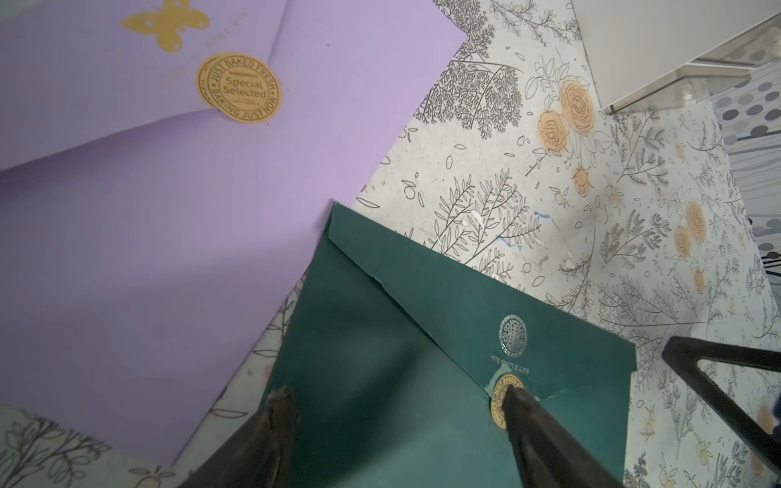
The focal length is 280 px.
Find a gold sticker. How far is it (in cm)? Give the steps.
Pixel: (237, 82)
Edges: (223, 112), (258, 60)
Apparent size = sqrt((258 - 223)^2 + (112 - 60)^2) = 63 px
True size ≈ 2.5 cm
Depth = focal length * true size / apparent size = 280 * 2.5 / 63 = 11.1 cm
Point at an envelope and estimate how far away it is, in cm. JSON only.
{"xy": [397, 353], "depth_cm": 11.5}
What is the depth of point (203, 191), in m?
0.094
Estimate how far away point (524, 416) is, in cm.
8.0
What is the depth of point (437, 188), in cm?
13.8
